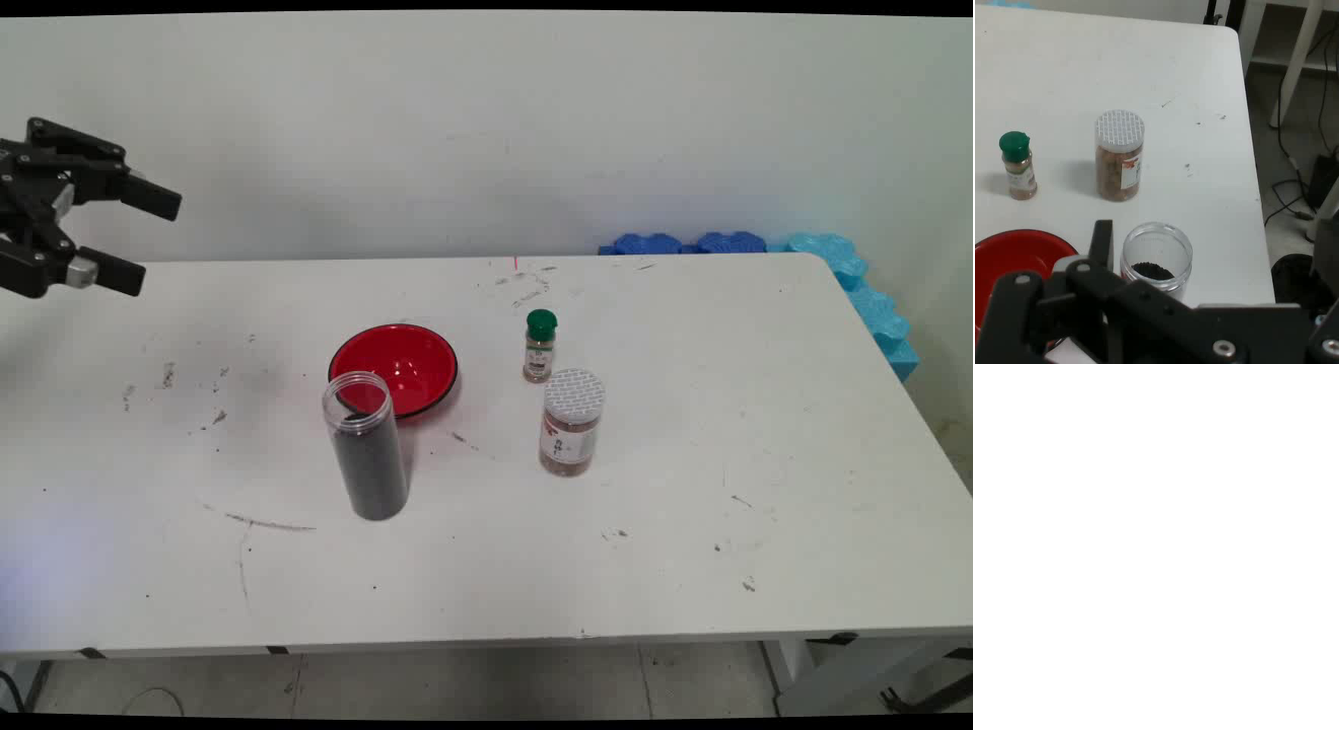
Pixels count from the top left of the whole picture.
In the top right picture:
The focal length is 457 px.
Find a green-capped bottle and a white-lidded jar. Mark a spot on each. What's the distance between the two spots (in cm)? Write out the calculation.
Green-capped bottle: at (1017, 164), depth ≈ 58.9 cm
White-lidded jar: at (1120, 155), depth ≈ 57.9 cm
Gap in the image plane ≈ 13.2 cm
Depth gap = 58.9 − 57.9 = 1.0 cm
Straight-line distance = √(gap in the image plane² + depth gap²) = √(13.2² + 1.0²) = 13.2 cm
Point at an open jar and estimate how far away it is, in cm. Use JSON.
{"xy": [1155, 264], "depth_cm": 40.6}
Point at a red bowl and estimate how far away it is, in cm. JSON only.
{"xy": [986, 280], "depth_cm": 53.5}
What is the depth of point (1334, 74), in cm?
174.3
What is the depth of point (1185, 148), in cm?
72.6
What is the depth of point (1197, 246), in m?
0.61
